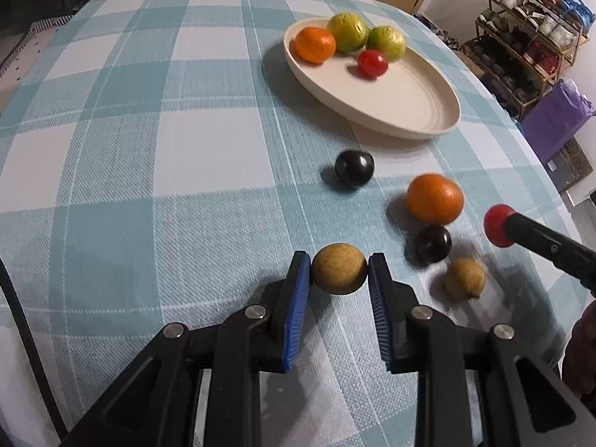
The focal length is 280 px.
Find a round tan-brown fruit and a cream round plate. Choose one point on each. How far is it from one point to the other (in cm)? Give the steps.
Round tan-brown fruit: at (337, 264), depth ~ 11.7 cm
Cream round plate: at (411, 102), depth ~ 27.8 cm
Difference across the image ~ 14.9 cm
Depth difference = 27.8 - 11.7 = 16.1 cm
Distance = sqrt(difference across the image**2 + depth difference**2) = sqrt(14.9**2 + 16.1**2) = 21.9 cm
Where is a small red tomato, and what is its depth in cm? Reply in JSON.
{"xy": [372, 61], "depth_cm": 25.6}
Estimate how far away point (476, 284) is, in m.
0.15
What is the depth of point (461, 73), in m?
0.43
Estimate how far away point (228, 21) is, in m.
0.26
